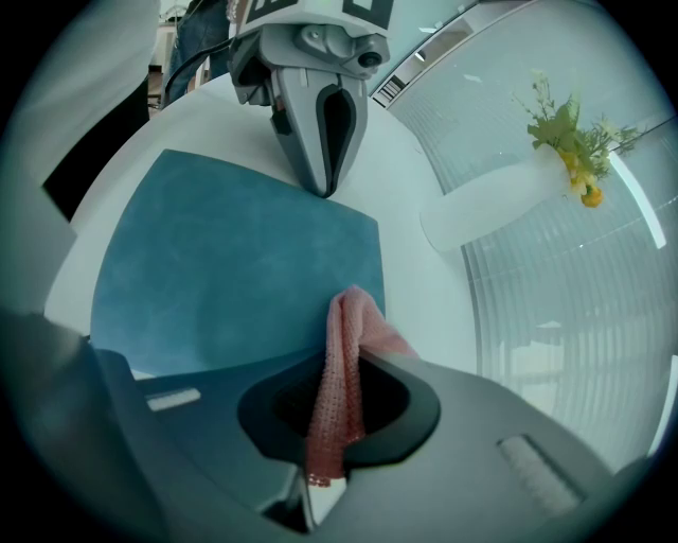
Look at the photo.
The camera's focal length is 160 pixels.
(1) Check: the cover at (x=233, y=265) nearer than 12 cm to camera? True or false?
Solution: True
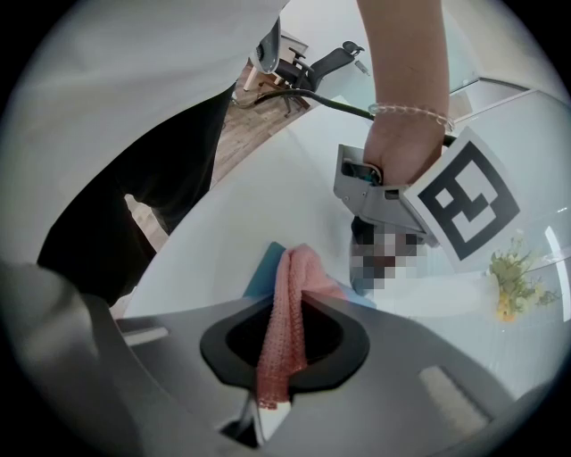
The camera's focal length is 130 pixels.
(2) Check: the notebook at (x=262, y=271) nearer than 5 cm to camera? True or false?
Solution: False
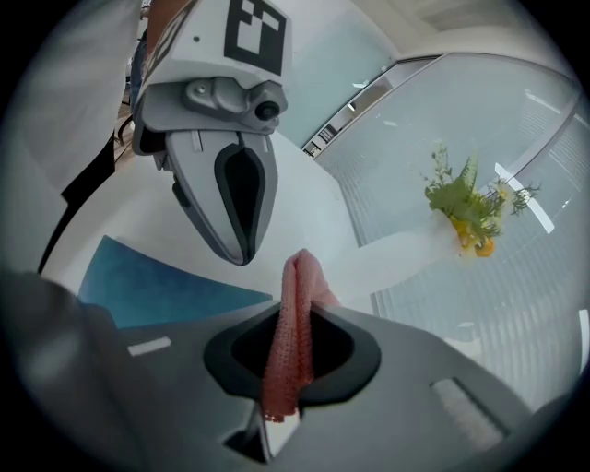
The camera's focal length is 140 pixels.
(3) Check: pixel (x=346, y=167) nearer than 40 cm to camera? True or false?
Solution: False
